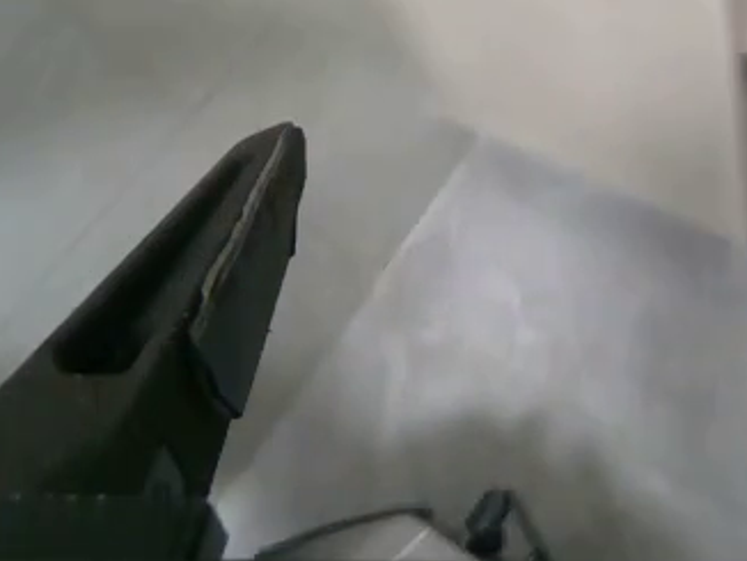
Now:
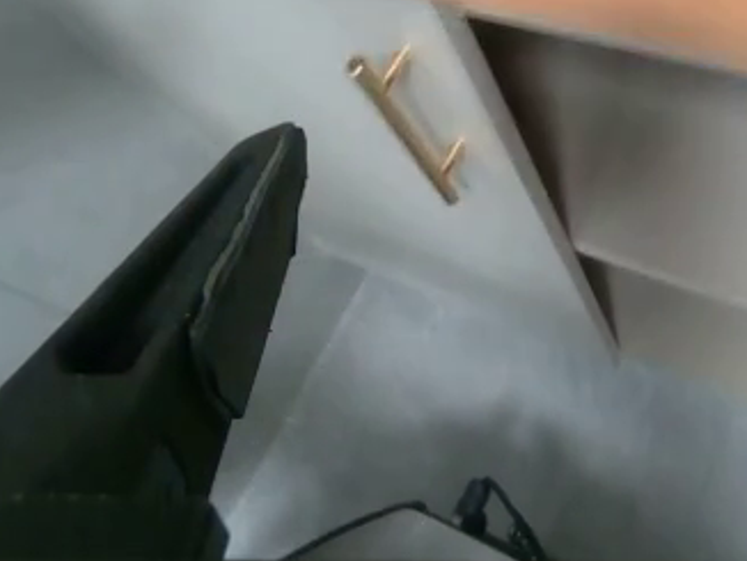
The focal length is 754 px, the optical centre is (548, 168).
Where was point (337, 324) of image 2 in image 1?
[443, 196]
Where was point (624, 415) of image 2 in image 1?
out of view
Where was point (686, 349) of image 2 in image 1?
out of view
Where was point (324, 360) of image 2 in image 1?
[425, 232]
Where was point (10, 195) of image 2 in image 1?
out of view
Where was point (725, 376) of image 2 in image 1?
out of view
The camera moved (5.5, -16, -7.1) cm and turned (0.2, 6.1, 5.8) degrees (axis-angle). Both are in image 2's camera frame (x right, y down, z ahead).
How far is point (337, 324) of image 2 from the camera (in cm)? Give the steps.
In image 1: (443, 196)
Lens distortion: small
With the camera's turn undone = (443, 196) rotated by (-0.2, -6.1, -5.8) degrees = (363, 214)
Shift in y = 214 - 324 = -110 px
Pixels from centre = 214 - 168 = 46 px
Depth = (focal length * move down - pixels from centre * move ahead) / shift = (754 * (-16) - 46 * (-7.1)) / (-110) = (-12064 - (-326.6)) / (-110) = -11737.4 / (-110) = 106.7 cm
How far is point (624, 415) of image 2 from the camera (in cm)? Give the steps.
In image 1: out of view, so can't triangulate
Estimated depth: about 93.0 cm
